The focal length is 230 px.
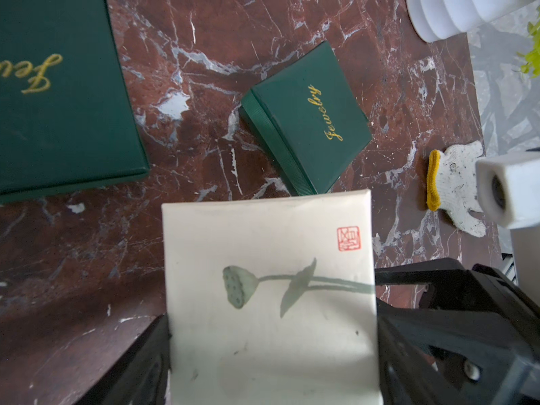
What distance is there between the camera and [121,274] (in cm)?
13.3

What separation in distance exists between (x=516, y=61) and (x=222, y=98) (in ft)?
1.951

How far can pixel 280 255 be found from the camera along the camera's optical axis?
0.090 meters

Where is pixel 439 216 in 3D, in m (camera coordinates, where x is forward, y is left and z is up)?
(0.326, -0.253, -0.020)

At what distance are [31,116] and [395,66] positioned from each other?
34.9cm

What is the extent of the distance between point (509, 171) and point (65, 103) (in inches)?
7.56

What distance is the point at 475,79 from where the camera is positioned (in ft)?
1.437

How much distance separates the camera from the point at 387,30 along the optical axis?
283 millimetres

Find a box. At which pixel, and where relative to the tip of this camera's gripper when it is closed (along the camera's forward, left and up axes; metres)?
(265, 252), offset (-0.005, 0.006, 0.032)

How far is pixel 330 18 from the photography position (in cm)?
23.1

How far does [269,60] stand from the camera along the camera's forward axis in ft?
0.625

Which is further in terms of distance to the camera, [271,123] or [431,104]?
[431,104]

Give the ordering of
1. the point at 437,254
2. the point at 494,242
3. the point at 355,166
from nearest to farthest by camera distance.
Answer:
the point at 355,166, the point at 437,254, the point at 494,242

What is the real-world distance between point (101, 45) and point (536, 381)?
0.744 ft

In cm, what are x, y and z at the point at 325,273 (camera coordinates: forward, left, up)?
(8.8, -2.2, -2.6)

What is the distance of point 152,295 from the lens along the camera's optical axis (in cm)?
14.0

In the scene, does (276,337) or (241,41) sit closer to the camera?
(276,337)

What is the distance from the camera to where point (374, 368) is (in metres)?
0.088
